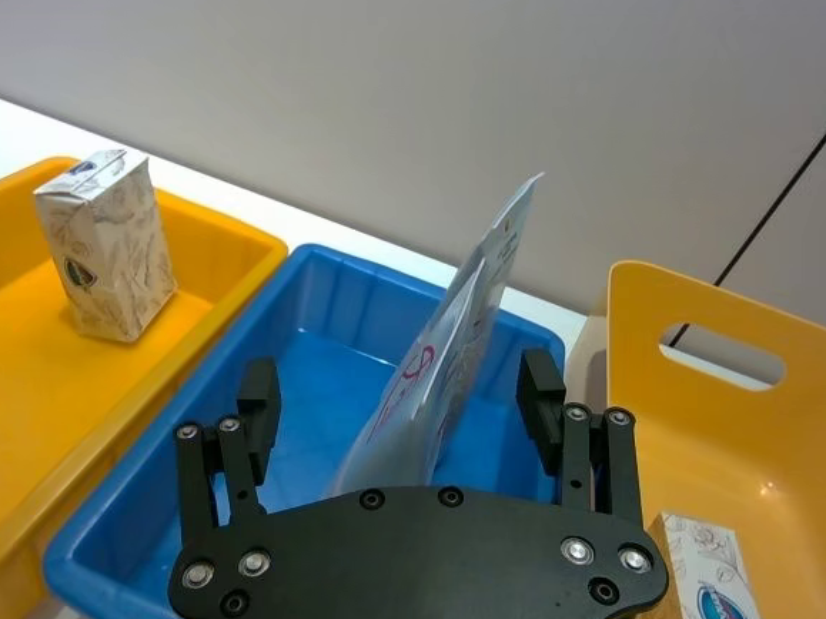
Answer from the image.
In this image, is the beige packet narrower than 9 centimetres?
Yep.
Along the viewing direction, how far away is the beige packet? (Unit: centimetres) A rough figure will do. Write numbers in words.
Thirty centimetres.
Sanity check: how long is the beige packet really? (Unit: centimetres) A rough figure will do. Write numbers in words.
Eleven centimetres.
